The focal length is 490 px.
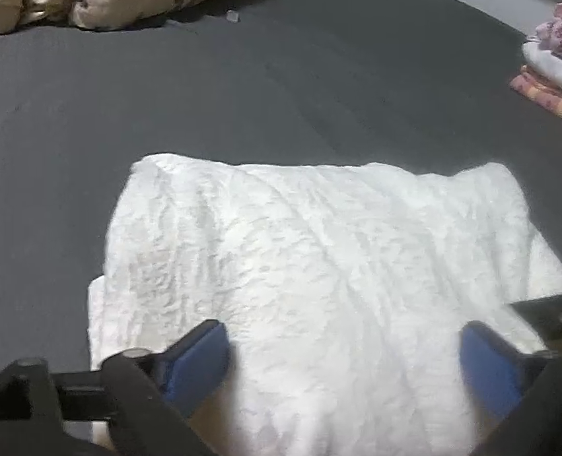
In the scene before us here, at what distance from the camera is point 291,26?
0.690 m

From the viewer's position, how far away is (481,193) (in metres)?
0.238

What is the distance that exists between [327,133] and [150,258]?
11.76 inches

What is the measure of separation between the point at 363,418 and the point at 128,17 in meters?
0.632

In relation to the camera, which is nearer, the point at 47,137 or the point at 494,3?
the point at 47,137

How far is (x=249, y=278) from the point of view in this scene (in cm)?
17.3

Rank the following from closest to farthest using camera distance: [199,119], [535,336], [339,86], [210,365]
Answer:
1. [210,365]
2. [535,336]
3. [199,119]
4. [339,86]

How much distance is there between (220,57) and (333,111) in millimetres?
178

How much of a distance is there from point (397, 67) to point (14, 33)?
0.545m

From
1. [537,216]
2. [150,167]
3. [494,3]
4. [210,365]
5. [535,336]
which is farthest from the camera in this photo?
[494,3]

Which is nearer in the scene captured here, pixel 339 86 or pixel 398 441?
pixel 398 441

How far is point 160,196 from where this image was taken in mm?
196

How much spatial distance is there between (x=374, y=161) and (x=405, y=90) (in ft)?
0.597

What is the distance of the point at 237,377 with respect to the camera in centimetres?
14.5

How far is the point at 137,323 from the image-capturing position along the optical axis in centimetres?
15.0

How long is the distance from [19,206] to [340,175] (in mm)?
228

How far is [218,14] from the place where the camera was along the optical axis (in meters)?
0.703

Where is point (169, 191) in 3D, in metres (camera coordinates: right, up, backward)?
(-0.047, 0.015, -0.201)

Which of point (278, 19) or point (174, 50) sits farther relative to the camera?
point (278, 19)

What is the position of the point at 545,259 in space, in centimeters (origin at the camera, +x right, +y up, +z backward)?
(12.5, -1.6, -21.0)

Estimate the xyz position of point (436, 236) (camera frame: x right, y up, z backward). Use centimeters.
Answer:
(6.8, -0.4, -20.9)

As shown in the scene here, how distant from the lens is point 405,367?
0.155 meters

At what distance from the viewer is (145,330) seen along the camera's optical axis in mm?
149
